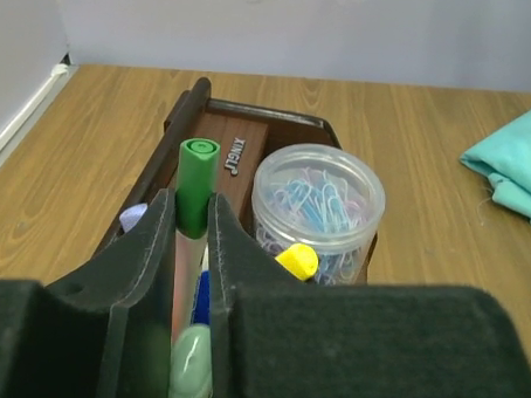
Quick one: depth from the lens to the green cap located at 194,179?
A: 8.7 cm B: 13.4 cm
B
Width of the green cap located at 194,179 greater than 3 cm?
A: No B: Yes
A
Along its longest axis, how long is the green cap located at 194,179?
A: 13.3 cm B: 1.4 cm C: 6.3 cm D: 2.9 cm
D
